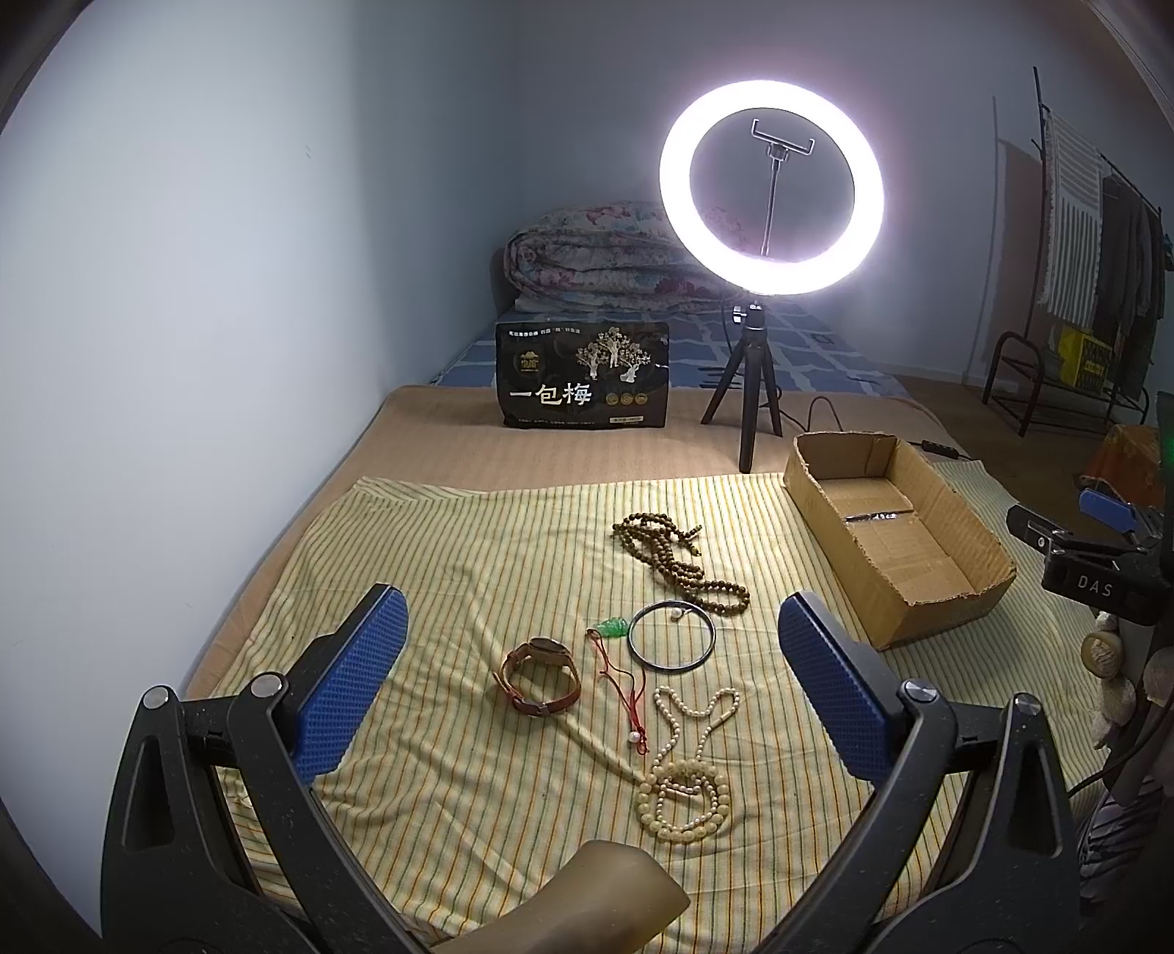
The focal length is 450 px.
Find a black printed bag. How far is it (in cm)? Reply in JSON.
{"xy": [584, 375], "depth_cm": 60.9}
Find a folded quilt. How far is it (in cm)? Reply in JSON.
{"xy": [602, 254], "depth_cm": 118.6}
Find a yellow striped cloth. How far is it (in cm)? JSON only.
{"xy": [456, 558], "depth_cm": 41.5}
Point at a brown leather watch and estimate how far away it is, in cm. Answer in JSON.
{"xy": [541, 674], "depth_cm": 31.8}
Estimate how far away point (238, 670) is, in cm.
28.1
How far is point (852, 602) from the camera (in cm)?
34.3
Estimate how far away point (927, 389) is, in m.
1.642
